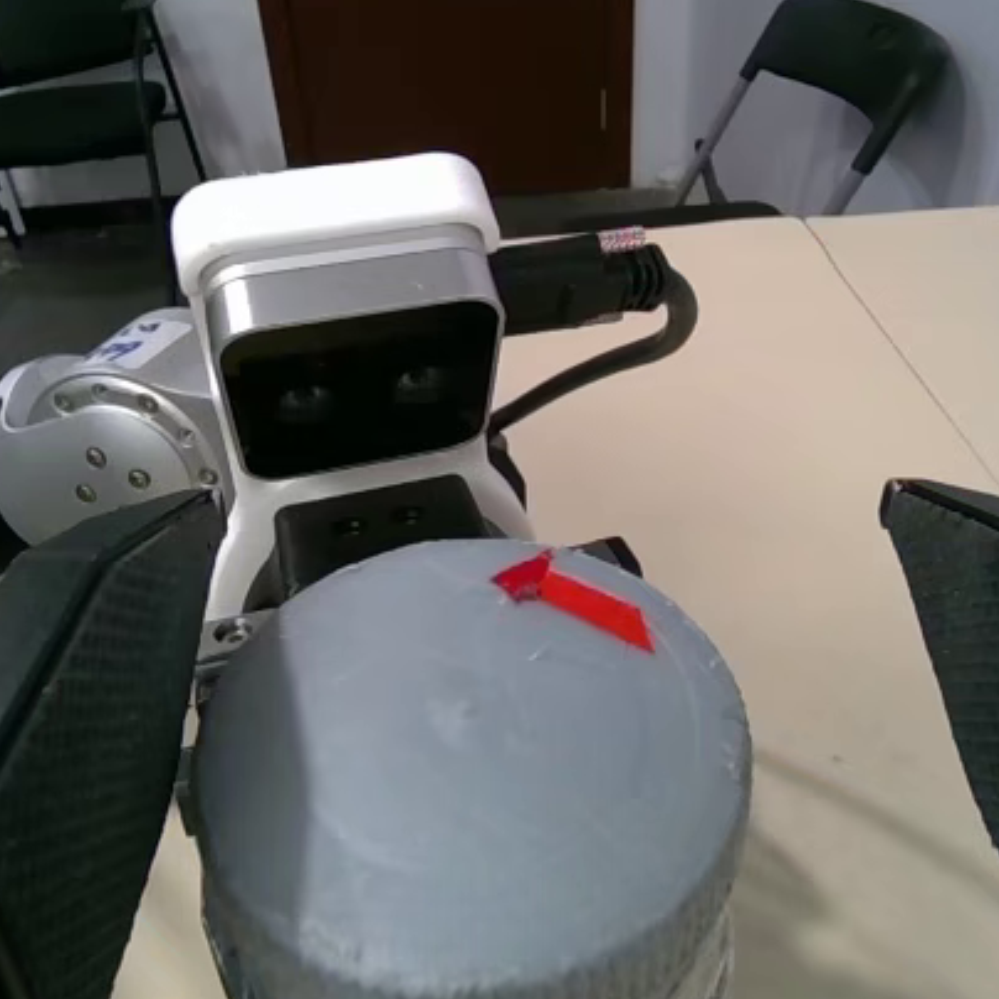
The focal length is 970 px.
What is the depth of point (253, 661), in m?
0.090
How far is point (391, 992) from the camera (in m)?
0.065
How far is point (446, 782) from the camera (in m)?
0.075
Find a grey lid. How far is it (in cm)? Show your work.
Position in the image: (473, 802)
Edge pixels: (196, 791), (747, 783)
Size in pixels = sqrt((747 - 196)^2 + (791 - 783)^2) = 551 px
Physical size: about 4.6 cm
Depth = focal length * physical size / size in pixels = 970 * 4.6 / 551 = 8.1 cm
